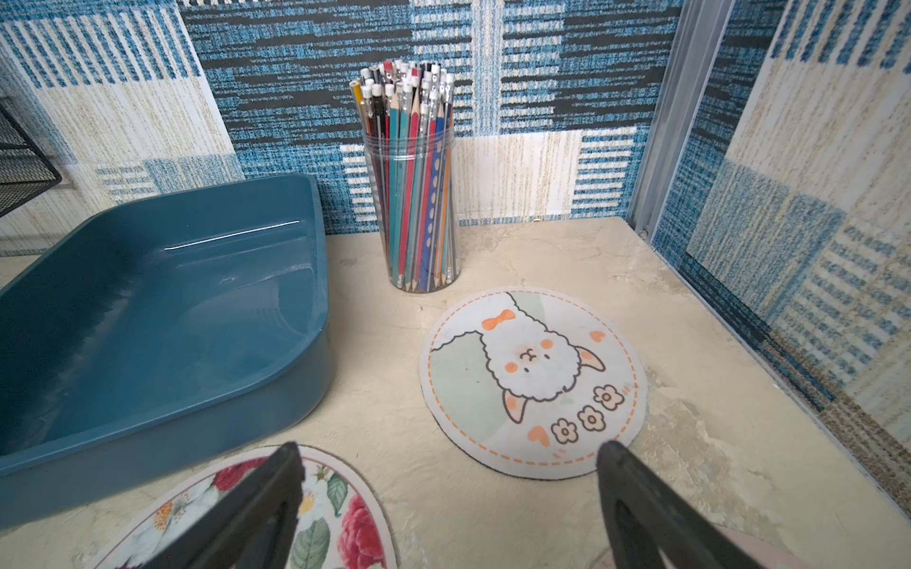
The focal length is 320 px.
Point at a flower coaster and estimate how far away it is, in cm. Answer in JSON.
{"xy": [343, 536], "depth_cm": 18.2}
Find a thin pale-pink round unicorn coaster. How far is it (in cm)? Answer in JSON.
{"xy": [536, 386], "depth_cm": 25.0}
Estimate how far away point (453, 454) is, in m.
0.214
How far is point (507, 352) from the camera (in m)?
0.277
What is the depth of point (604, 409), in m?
0.233
